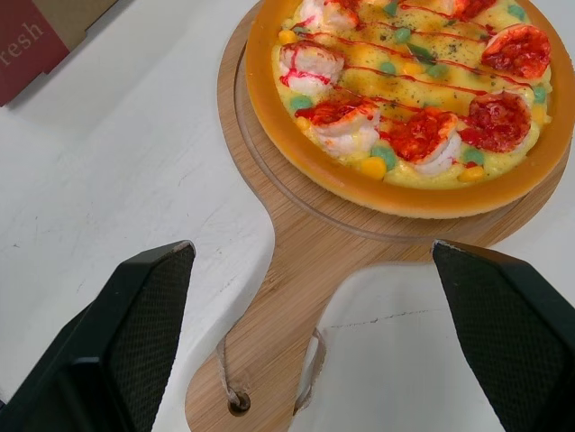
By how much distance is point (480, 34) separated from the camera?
175 mm

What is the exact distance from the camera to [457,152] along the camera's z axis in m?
0.15

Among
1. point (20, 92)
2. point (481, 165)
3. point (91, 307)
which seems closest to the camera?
point (91, 307)

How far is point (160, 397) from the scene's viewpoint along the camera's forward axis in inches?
3.03

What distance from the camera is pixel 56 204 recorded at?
0.573 ft

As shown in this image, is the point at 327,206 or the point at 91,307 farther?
the point at 327,206

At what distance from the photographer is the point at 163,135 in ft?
0.61

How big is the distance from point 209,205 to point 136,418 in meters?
0.12

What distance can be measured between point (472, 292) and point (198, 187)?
0.13 m

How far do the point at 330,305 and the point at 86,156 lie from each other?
0.14 metres

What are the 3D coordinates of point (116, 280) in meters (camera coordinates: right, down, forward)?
(-0.034, 0.013, 0.071)

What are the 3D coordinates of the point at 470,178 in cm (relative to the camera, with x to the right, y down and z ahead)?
(7.6, -1.6, 14.7)

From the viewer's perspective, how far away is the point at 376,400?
0.473 ft

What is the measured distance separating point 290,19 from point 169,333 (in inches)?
6.42

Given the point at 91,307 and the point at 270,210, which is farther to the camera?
the point at 270,210

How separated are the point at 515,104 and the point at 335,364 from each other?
13.2 cm

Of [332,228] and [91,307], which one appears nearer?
[91,307]

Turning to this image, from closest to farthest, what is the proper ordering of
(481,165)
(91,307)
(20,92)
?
(91,307), (481,165), (20,92)

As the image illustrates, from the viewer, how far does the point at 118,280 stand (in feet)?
0.23

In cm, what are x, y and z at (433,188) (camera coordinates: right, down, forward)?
(6.1, -1.1, 14.9)

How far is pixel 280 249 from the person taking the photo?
0.16 meters

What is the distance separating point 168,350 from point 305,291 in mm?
78

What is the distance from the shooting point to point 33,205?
175 mm
